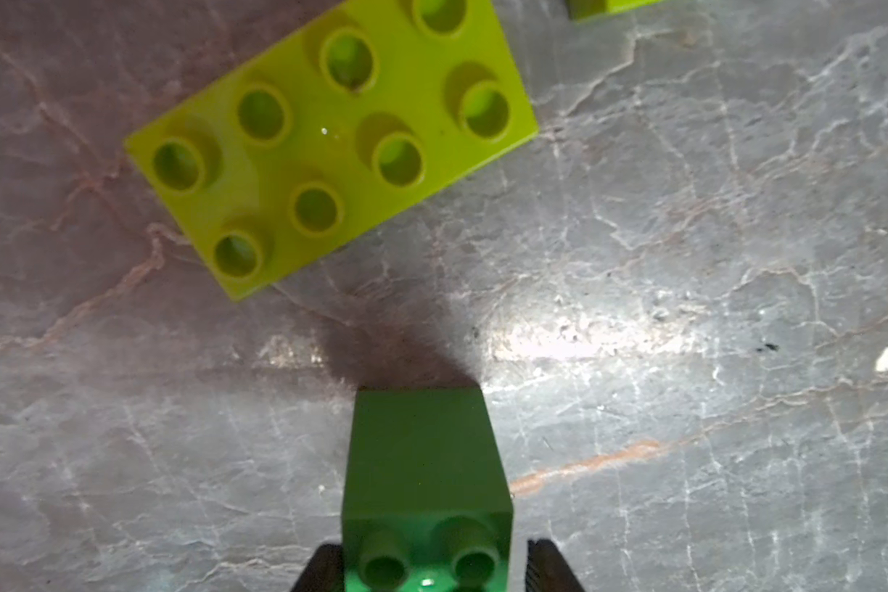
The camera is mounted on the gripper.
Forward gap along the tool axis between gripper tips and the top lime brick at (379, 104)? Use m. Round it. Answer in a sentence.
The forward offset of the top lime brick at (379, 104) from the gripper's fingertips along the gripper's pointing direction is 0.02 m.
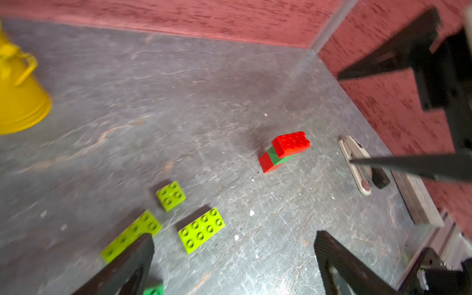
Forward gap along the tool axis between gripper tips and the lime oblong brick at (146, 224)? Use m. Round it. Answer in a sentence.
The forward offset of the lime oblong brick at (146, 224) from the gripper's fingertips along the gripper's pointing direction is 0.09 m.
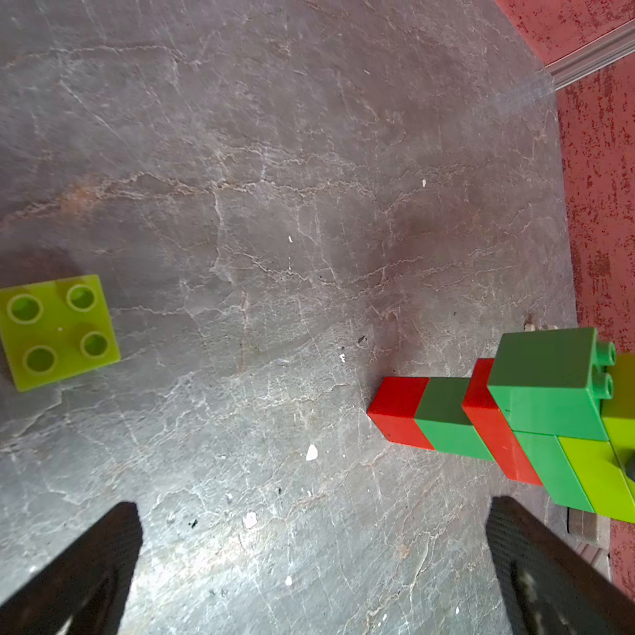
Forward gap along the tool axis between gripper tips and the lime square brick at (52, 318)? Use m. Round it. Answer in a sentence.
The forward offset of the lime square brick at (52, 318) from the gripper's fingertips along the gripper's pointing direction is 0.05 m.
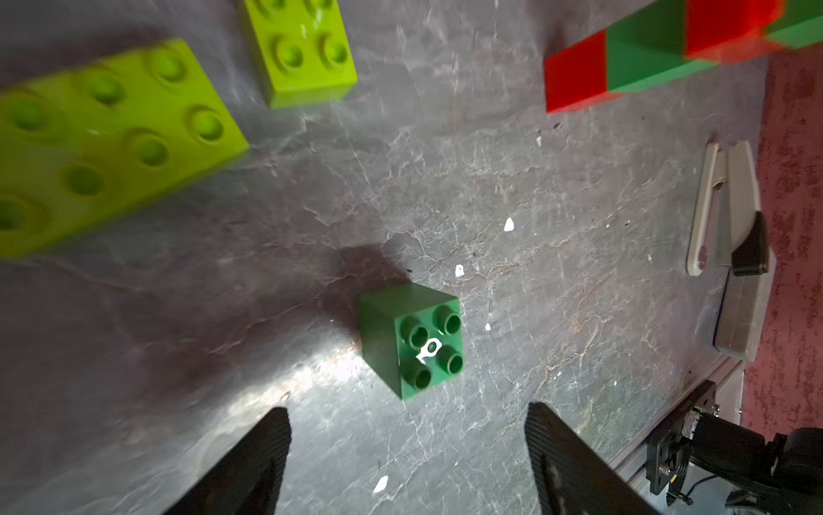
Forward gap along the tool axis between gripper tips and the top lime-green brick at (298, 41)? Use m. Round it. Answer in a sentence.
The forward offset of the top lime-green brick at (298, 41) from the gripper's fingertips along the gripper's pointing direction is 0.06 m.
